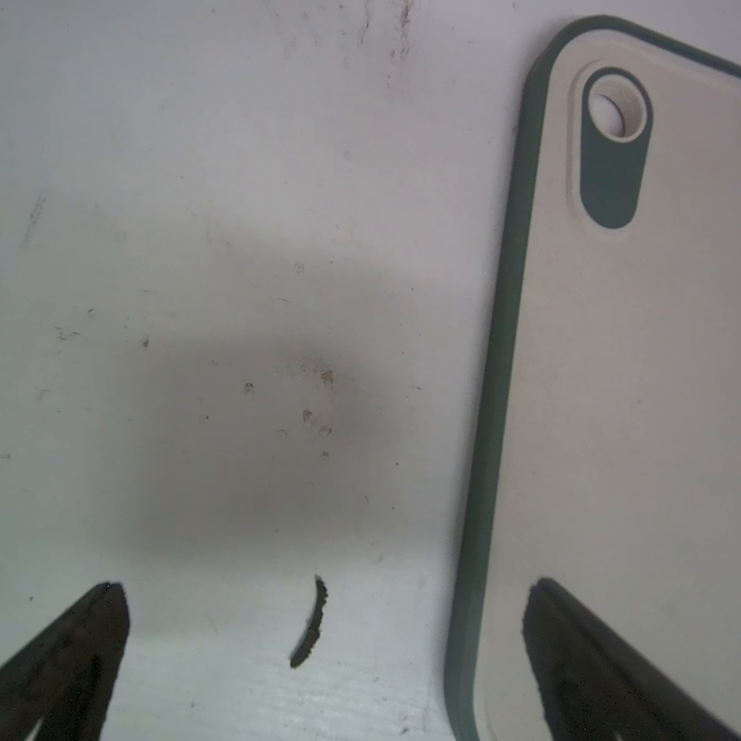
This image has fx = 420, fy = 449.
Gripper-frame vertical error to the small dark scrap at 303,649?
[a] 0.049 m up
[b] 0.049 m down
[b]
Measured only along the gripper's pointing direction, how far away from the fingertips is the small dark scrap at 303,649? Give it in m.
0.018 m
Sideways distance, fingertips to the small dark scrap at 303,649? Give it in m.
0.008 m left
